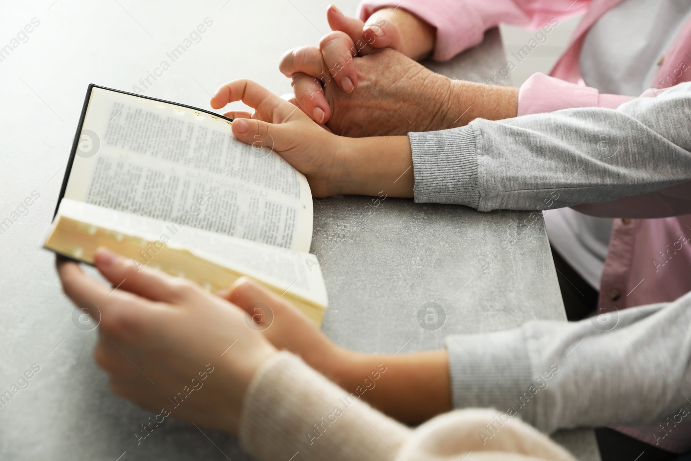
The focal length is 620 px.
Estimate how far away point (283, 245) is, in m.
0.430
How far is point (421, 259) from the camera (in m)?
0.447
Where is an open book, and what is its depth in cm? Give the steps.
Position in the image: (186, 199)
Edge pixels: (72, 149), (318, 265)
Size in pixels = sqrt((318 - 72)^2 + (265 - 149)^2) = 272 px
Actual size ≈ 18.0 cm
Distance from the camera = focal length * actual size / size in pixels = 620 * 18.0 / 272 = 41.0 cm
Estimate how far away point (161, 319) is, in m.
0.342
